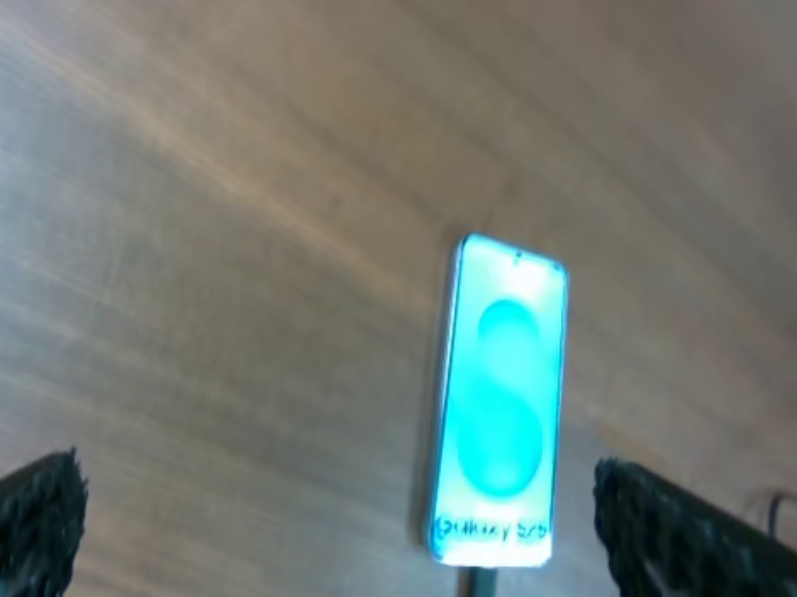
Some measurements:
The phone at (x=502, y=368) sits 180 mm from the gripper's fingertips.
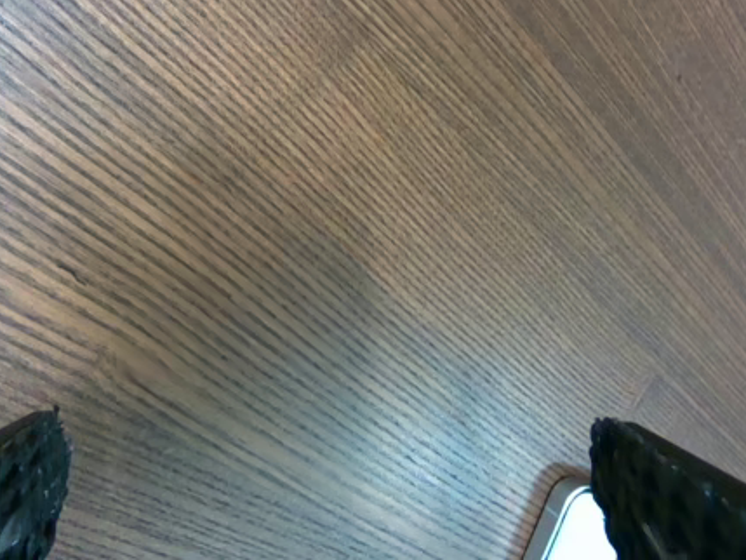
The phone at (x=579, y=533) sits 141 mm from the gripper's fingertips.
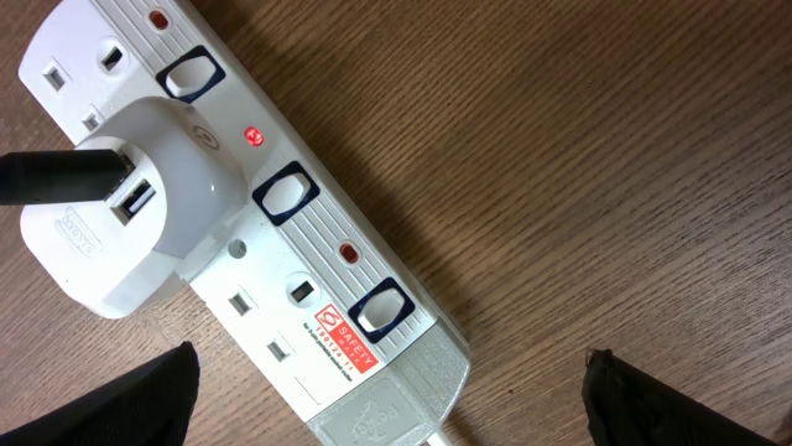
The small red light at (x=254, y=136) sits 95 mm from the gripper's fingertips.
